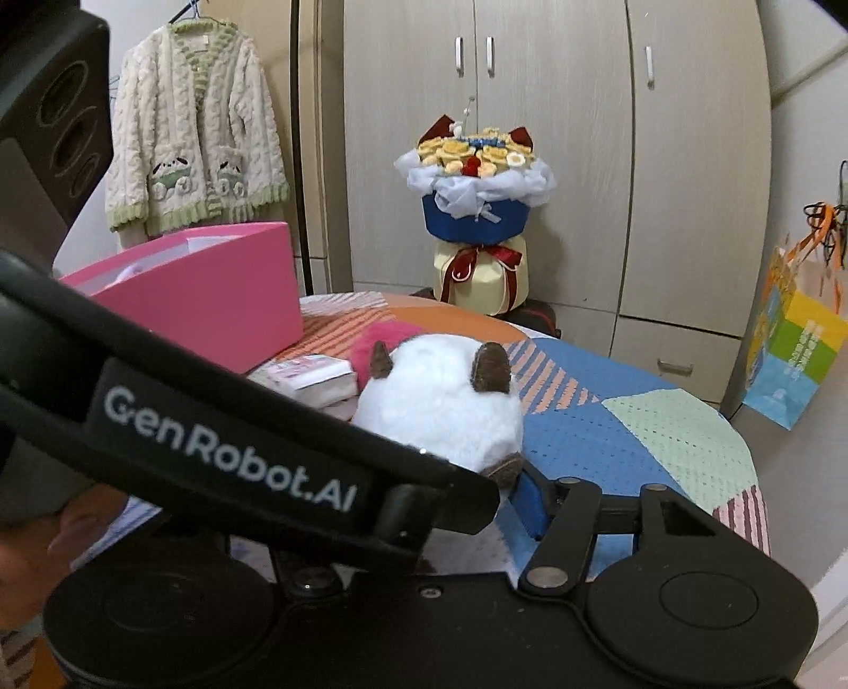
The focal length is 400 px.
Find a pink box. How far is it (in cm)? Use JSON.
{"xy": [212, 297], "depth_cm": 26.4}
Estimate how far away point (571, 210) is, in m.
0.80
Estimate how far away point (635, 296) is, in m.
0.83
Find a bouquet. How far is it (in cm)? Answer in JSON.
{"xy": [477, 212], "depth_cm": 62.6}
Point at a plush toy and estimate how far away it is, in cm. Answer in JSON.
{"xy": [440, 408], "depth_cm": 12.2}
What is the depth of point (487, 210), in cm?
62.7
